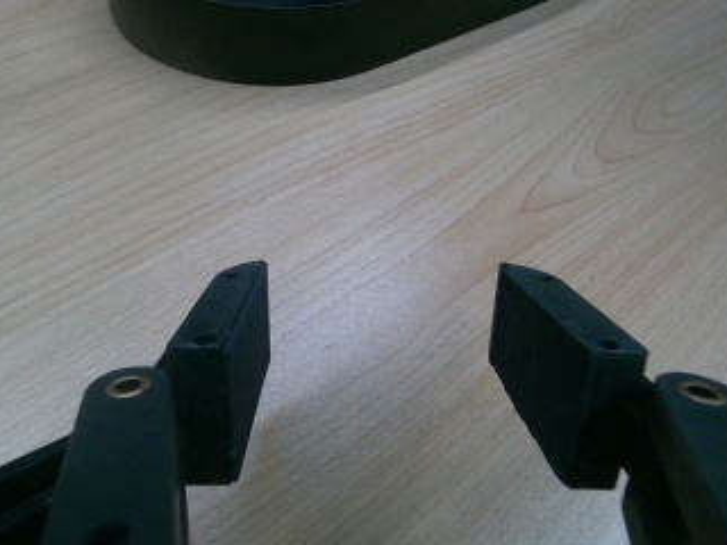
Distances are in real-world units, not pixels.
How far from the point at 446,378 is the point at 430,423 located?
0.01 meters

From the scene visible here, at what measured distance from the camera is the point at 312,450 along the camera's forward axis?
0.11 m

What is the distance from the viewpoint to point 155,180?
0.523 ft

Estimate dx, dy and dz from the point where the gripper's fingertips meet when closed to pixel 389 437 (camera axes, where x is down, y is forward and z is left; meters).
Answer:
(0.032, 0.004, -0.003)

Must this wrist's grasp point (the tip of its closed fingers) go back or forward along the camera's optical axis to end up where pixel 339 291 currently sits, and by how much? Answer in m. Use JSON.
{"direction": "forward", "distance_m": 0.028}

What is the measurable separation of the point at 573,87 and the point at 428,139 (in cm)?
8.1

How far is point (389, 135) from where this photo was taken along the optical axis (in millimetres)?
186

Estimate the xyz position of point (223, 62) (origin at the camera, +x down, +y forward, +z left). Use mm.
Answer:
(-82, 189, 55)

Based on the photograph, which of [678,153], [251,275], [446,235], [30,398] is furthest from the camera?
[678,153]

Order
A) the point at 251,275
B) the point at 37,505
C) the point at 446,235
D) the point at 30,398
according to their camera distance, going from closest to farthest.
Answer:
the point at 37,505, the point at 251,275, the point at 30,398, the point at 446,235

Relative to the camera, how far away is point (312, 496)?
0.11 metres

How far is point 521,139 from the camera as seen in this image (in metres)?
0.19

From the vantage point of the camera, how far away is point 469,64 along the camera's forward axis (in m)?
0.22

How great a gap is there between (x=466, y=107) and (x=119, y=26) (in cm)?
15.2

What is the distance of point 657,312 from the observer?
0.15 meters

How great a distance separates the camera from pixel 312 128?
184 millimetres

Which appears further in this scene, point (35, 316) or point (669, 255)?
point (669, 255)

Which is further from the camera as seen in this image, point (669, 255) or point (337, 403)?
point (669, 255)

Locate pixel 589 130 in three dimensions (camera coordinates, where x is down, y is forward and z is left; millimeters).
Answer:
(-56, 201, -89)

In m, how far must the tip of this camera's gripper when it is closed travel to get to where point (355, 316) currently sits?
0.02

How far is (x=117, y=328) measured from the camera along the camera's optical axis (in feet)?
0.41

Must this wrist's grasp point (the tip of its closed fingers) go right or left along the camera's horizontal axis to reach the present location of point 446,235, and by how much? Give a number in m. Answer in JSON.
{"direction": "right", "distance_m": 0.023}

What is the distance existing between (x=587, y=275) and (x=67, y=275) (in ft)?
0.50

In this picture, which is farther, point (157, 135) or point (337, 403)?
point (157, 135)

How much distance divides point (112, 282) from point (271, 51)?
0.11 metres

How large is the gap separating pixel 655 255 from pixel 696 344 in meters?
0.03

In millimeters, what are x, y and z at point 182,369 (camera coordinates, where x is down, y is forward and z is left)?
(14, 69, 26)
